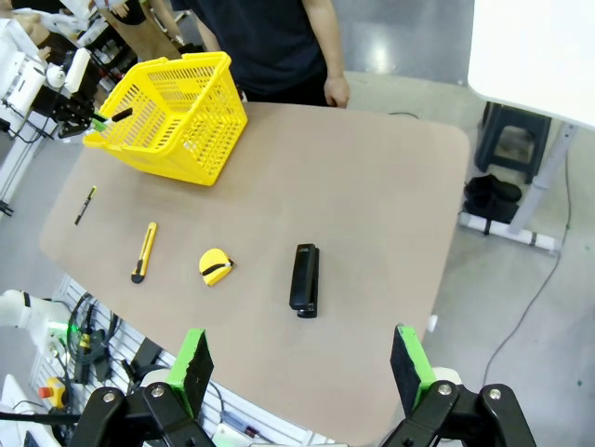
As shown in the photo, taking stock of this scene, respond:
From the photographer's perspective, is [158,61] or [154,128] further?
[154,128]

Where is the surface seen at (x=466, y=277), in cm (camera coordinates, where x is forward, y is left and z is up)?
(133.4, -73.2, -19.5)

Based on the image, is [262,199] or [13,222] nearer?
[262,199]

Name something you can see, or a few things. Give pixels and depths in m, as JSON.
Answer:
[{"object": "brown table", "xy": [353, 186], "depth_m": 0.609}, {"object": "tape measure", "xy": [216, 266], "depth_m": 0.612}]

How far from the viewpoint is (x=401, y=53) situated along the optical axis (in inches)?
76.11

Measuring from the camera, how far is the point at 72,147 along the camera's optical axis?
110.48 inches

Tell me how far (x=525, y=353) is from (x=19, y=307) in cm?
182.9

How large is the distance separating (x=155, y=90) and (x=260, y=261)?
56.1cm

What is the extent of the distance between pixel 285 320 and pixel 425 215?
29.4cm

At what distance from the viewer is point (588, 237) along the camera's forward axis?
1.164m

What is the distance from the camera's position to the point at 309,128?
2.283ft

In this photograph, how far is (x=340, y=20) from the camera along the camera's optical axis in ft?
7.384

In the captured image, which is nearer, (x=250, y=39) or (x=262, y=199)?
(x=262, y=199)

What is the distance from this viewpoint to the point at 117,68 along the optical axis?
102.15 inches

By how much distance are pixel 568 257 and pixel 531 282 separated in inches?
9.40

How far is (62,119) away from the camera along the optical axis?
0.478 m

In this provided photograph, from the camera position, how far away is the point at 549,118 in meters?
1.056

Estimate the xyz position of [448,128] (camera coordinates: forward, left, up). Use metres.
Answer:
(0.591, -0.293, 0.202)
